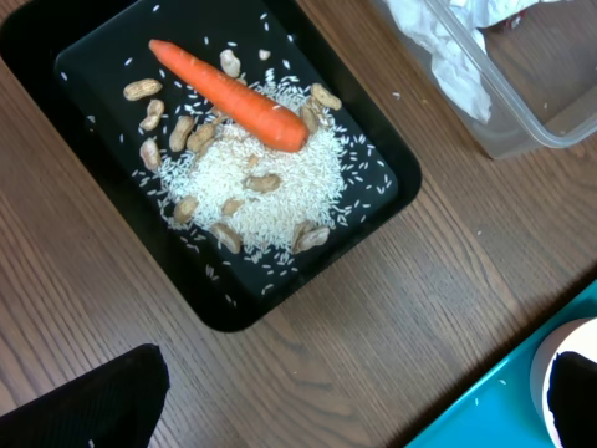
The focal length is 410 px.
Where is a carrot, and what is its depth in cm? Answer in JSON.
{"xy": [271, 122], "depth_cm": 28.7}
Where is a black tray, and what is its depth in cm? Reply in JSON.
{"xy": [47, 29], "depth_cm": 29.5}
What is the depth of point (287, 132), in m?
0.288
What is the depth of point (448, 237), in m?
0.327
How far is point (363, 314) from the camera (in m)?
0.319
